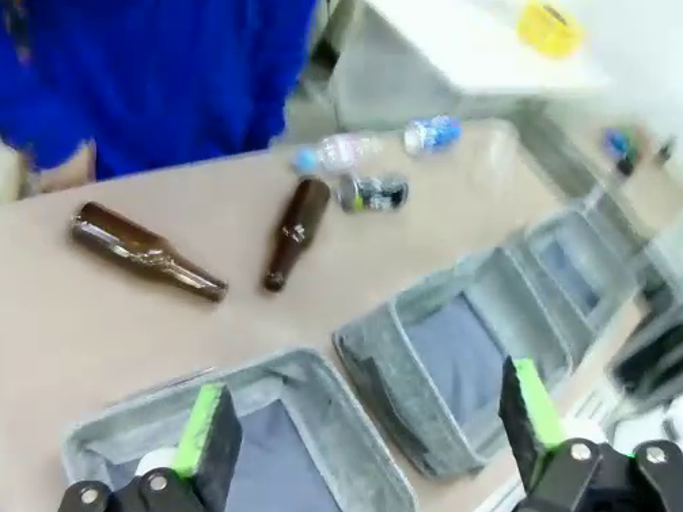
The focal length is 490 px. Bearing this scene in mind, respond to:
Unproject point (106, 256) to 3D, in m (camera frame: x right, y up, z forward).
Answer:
(-0.266, 0.000, 0.516)

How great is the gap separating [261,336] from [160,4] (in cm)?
40.3

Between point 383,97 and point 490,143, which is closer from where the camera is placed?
point 490,143

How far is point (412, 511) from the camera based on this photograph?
436mm

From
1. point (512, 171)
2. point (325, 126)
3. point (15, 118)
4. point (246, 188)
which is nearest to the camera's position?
point (15, 118)

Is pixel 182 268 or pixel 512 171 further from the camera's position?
pixel 512 171

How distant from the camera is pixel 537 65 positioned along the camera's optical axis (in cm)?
179.8

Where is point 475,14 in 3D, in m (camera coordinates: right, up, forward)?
(0.527, 0.948, 1.726)

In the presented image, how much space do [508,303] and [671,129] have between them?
279.0 cm

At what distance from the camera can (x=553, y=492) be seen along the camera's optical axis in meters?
0.082

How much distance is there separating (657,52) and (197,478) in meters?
3.410

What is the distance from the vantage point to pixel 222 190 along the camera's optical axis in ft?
2.215

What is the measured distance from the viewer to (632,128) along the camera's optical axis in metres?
2.316

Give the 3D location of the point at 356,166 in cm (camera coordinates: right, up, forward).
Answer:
(2.5, 15.3, 83.0)

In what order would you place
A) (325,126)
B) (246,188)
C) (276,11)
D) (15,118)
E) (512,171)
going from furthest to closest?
(325,126), (512,171), (246,188), (276,11), (15,118)

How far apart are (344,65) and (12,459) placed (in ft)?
7.808

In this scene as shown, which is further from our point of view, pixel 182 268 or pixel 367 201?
pixel 367 201

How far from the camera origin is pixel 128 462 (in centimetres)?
41.3

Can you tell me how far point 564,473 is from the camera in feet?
0.285

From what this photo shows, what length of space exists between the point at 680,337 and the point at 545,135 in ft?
4.556

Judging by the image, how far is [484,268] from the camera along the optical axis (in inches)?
28.09

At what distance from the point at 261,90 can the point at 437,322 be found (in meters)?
0.432

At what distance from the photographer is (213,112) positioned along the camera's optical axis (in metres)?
0.650
